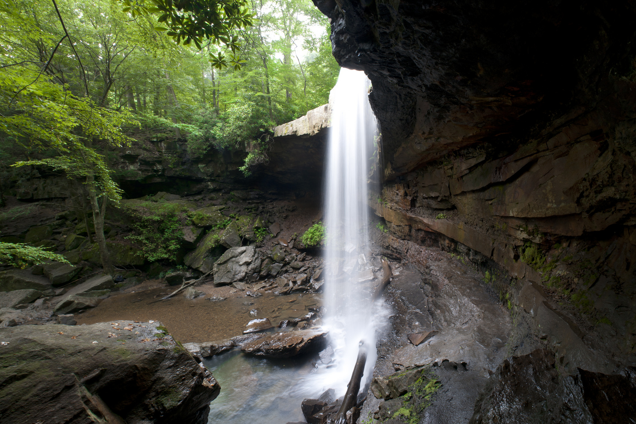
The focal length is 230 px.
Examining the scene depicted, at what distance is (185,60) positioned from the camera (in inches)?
561

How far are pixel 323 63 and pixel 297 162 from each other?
16.7ft

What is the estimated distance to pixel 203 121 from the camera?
43.5ft

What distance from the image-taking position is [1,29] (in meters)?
4.83

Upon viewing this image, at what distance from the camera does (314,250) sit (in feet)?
39.0

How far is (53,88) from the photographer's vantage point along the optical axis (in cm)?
509

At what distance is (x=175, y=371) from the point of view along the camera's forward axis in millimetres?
3057

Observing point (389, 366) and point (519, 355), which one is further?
point (389, 366)

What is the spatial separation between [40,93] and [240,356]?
22.3 feet

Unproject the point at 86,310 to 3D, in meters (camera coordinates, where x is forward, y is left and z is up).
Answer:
(7.73, 7.56, -3.21)

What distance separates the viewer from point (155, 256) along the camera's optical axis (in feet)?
36.3

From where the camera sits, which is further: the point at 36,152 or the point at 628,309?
the point at 36,152

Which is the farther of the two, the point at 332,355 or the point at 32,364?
the point at 332,355

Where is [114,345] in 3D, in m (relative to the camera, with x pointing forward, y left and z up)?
(2.97, 2.55, -1.67)

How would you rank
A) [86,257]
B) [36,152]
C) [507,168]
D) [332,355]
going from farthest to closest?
[36,152] → [86,257] → [332,355] → [507,168]

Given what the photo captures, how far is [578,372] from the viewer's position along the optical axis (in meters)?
2.05

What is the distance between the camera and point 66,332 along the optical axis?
3027 mm

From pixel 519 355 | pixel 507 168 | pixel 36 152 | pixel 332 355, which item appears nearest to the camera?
pixel 519 355

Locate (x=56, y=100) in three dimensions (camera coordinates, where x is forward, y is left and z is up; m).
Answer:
(6.02, 6.74, 2.87)

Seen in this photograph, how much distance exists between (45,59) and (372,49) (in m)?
12.6

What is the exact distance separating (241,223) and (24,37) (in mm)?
9300

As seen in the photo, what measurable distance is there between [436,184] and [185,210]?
39.5 feet

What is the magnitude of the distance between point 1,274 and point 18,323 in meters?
5.13
